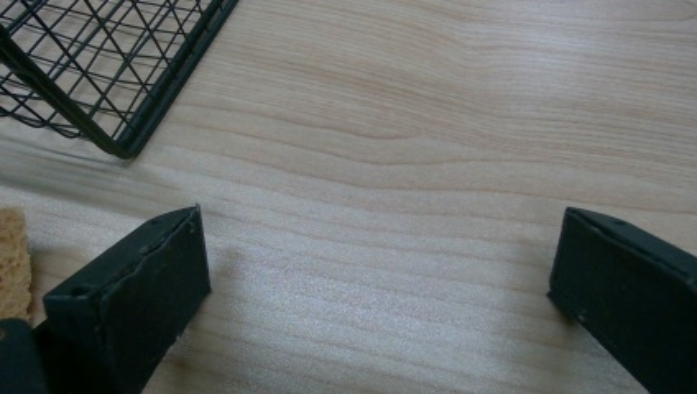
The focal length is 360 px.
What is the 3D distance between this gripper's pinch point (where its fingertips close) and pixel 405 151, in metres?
0.023

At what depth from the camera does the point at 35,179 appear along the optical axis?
112 mm

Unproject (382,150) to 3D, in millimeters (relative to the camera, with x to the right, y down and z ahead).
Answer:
(11, -15, 116)

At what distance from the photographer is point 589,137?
0.117m

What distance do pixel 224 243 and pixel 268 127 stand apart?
4.2 centimetres

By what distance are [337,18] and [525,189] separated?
0.320 ft

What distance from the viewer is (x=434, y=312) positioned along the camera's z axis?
9.3cm

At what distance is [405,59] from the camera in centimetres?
13.3

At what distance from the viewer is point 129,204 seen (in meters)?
0.108

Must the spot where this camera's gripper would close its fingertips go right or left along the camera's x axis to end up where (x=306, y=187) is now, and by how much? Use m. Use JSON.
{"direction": "left", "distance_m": 0.021}

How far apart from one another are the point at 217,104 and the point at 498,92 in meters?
0.099

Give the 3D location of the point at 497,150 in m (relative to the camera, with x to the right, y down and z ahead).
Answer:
(0.048, -0.015, 0.115)

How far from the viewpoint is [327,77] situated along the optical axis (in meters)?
0.130

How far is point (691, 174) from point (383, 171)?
0.314ft

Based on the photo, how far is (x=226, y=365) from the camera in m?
0.087

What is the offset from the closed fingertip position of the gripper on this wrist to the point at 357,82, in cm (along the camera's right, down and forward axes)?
(-0.5, -4.8, 1.6)

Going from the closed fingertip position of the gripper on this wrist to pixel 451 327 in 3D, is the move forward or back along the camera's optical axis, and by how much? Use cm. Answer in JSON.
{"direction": "back", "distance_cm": 2.1}

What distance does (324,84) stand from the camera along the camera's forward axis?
128mm

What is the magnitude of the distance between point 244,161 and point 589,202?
0.107 meters

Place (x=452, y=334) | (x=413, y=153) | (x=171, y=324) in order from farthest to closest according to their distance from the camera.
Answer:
(x=413, y=153), (x=452, y=334), (x=171, y=324)

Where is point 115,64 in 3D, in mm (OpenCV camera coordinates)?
(-86, -49, 132)

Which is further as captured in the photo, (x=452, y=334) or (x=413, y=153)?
(x=413, y=153)

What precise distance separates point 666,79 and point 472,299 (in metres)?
0.113

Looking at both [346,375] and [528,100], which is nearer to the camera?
[346,375]

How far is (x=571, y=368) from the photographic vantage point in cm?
8.7

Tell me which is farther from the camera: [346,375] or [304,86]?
[304,86]

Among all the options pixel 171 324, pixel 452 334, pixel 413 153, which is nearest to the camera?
pixel 171 324
